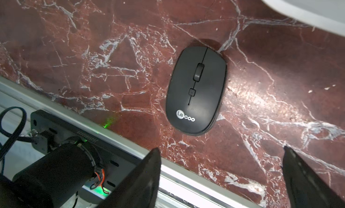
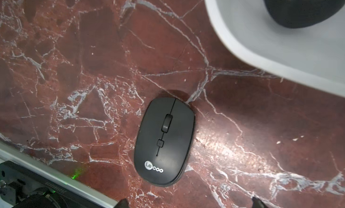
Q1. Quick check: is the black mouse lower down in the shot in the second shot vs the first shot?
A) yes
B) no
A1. A)

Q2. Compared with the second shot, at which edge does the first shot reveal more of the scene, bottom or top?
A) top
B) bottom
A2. B)

